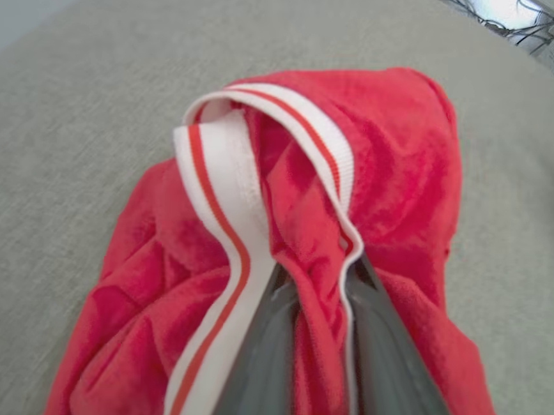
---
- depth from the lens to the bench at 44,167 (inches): 7.0
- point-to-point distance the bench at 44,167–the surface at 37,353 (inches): 3.6
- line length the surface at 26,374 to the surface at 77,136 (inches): 4.6
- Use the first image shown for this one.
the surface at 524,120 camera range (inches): 9.8
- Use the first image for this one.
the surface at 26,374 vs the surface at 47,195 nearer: surface at 26,374
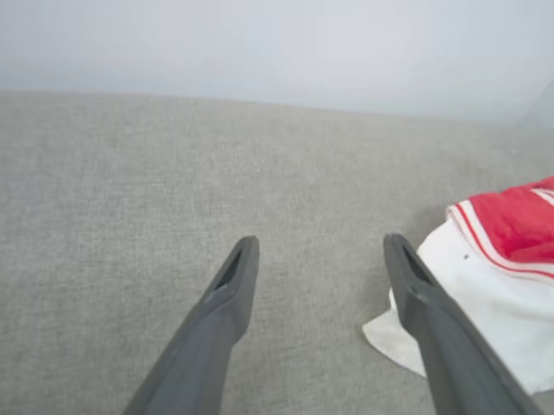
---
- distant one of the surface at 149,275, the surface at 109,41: surface at 109,41
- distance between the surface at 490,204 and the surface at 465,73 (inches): 16.9
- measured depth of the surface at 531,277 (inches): 6.4
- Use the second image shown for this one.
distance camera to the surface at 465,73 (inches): 19.9
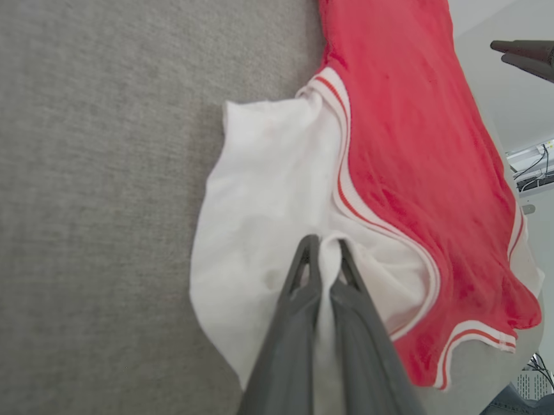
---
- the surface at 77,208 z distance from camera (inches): 3.6
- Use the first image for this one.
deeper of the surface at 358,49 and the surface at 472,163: surface at 358,49
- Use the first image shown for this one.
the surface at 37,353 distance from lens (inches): 5.5
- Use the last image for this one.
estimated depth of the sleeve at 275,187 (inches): 4.8
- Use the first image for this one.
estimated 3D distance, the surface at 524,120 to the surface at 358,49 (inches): 6.5
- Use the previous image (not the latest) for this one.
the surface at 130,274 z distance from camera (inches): 7.1
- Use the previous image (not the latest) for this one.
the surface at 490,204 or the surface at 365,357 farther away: surface at 490,204
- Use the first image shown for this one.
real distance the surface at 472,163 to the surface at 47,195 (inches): 10.3
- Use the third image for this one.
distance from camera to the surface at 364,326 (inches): 2.6
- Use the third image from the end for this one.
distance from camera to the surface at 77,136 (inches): 7.4
